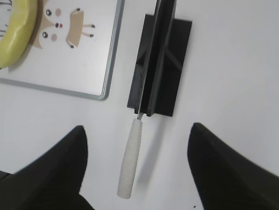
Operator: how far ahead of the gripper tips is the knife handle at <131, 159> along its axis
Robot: About 6.9 centimeters, forward only.
